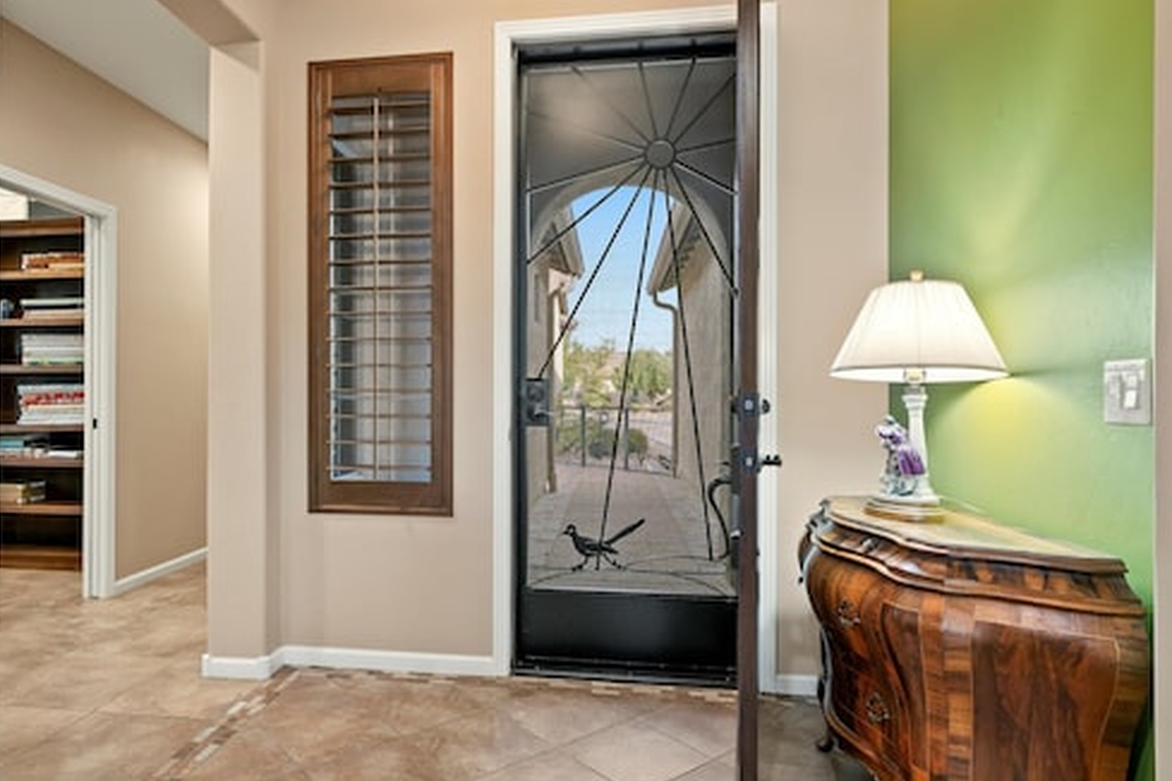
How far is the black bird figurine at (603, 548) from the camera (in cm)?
279.7
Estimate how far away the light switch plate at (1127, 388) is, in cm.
133.9
